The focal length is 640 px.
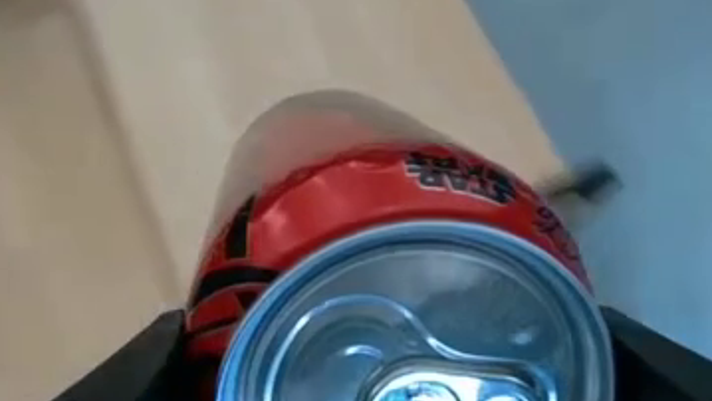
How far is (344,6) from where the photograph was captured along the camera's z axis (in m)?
0.36

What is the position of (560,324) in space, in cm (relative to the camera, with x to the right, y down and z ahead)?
(2.7, 1.7, 8.7)

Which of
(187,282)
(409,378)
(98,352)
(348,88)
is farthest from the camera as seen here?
(98,352)

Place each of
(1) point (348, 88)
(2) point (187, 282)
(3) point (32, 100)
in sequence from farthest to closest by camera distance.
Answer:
1. (3) point (32, 100)
2. (1) point (348, 88)
3. (2) point (187, 282)

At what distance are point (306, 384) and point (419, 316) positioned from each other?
0.02 meters

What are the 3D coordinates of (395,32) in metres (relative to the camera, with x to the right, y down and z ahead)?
(0.021, -0.090, 0.358)

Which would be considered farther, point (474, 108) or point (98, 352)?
point (98, 352)

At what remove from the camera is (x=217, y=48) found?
35.0 cm

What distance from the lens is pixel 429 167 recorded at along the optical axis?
92mm

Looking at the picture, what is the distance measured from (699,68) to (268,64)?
1471 mm

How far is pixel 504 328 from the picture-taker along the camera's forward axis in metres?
0.09

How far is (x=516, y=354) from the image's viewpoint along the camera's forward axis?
0.287ft

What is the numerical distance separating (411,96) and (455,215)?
0.875ft

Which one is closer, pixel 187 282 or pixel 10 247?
pixel 187 282

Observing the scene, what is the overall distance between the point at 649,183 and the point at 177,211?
4.309ft

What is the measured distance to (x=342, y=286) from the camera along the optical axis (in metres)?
0.08

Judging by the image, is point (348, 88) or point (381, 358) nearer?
point (381, 358)

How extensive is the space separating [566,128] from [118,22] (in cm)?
125.7

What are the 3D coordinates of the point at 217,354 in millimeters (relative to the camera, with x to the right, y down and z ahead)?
(-19, 21, 86)

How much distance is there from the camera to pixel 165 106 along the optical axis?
33.5 centimetres

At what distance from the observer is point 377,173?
9.0 cm

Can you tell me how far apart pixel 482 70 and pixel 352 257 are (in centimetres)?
28.9

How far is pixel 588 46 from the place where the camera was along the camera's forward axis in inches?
61.14
